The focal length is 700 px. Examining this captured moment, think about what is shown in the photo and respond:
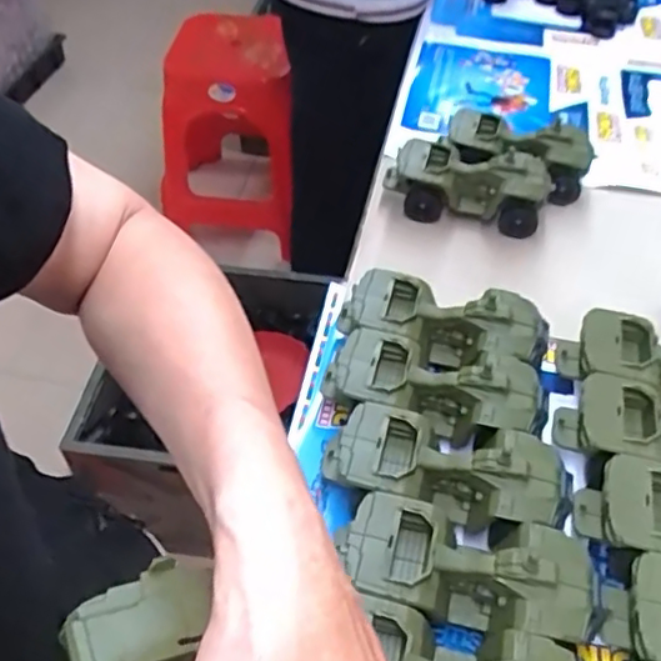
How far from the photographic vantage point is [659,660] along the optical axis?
1.518 ft

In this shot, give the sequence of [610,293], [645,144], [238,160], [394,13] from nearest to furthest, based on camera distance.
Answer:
[610,293] < [645,144] < [394,13] < [238,160]

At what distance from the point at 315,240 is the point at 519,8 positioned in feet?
2.02

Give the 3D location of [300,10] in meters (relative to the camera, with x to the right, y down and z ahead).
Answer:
(-0.048, -0.512, 1.123)

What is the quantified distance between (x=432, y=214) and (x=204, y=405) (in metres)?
0.60

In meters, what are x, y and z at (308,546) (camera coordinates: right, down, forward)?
(-0.007, 0.071, 0.231)

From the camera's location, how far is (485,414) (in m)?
0.58

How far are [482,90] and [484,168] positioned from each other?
0.29 metres

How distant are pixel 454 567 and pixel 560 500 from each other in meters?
0.10

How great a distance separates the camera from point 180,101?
61.20 inches

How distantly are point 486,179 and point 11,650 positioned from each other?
712mm

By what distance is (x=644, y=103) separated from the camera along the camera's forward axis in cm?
104.0

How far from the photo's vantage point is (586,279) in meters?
0.83

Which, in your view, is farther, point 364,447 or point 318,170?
point 318,170

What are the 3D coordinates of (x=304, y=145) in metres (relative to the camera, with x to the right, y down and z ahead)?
(-0.053, -0.371, 1.409)

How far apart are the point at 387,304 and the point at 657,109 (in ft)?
2.08

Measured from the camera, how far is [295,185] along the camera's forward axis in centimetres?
150.9

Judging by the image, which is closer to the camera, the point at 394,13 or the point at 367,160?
the point at 394,13

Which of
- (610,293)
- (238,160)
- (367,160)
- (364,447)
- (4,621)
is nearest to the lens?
(4,621)

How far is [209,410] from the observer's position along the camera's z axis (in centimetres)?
27.0

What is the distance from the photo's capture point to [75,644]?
0.24 meters

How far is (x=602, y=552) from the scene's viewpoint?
0.58 m

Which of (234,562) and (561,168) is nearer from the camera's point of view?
(234,562)
